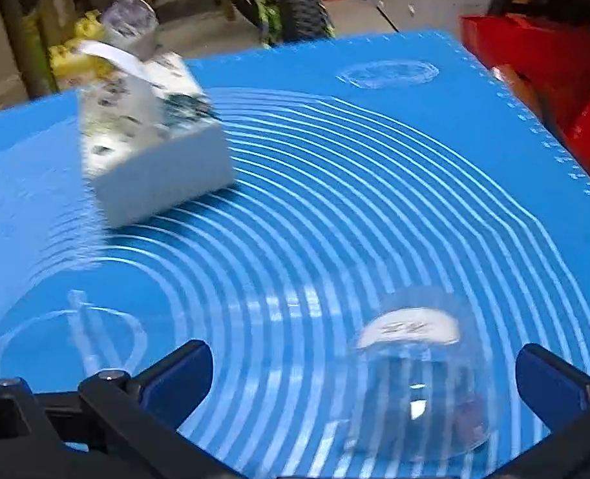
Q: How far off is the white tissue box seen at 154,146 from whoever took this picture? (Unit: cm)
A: 27.7 centimeters
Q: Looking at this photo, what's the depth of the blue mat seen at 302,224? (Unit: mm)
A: 283 millimeters
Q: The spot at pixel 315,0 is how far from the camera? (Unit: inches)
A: 25.8 inches
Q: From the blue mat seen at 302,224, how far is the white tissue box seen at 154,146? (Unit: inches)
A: 4.0 inches
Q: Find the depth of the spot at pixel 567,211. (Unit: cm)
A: 26.3 centimeters
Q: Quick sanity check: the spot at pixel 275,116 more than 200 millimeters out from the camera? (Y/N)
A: Y
